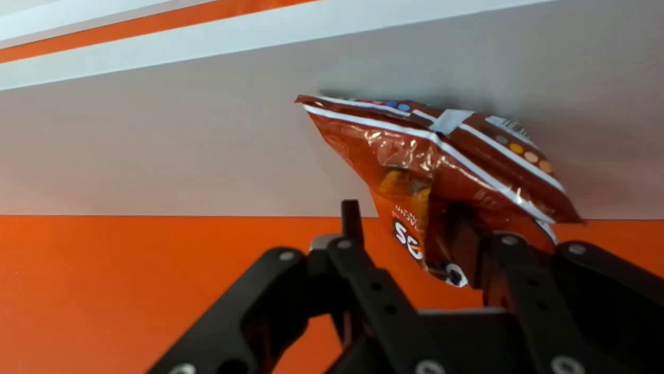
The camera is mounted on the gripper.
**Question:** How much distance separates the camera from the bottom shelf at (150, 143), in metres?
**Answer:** about 0.271 m

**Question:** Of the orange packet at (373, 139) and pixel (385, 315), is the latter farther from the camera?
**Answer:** no

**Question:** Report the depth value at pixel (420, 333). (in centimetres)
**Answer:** about 7.9 cm

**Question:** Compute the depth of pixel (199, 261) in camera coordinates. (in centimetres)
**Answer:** about 36.4 cm

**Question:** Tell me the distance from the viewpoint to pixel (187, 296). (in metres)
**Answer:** about 0.352 m

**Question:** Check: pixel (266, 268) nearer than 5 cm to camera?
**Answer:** no

